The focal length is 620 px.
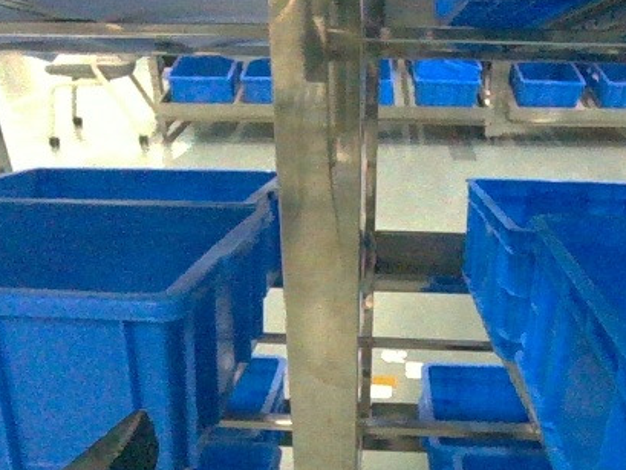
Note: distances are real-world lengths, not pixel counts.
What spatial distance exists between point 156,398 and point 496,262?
46.9cm

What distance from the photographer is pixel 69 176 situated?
3.655ft

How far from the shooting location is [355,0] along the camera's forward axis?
0.241 meters

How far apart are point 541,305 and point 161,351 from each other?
357mm

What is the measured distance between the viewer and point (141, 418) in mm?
100

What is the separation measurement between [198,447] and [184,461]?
0.020 m

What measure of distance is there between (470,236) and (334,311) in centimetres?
71.1

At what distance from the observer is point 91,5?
46.1 cm

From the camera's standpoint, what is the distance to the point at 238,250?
57.8 centimetres

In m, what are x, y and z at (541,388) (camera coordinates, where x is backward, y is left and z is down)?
(-0.577, -0.220, 0.148)

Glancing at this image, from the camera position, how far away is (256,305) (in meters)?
0.726

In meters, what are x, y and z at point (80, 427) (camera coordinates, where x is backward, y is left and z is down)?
(-0.461, 0.171, 0.143)

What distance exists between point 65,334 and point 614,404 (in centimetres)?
36.8

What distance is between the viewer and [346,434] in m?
0.340

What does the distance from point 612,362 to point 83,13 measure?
462mm

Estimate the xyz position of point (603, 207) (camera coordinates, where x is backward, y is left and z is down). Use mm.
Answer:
(-1068, -512, -49)

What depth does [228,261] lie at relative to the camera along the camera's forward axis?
0.545m

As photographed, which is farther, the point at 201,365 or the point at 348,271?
the point at 201,365

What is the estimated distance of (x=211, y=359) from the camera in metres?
0.539
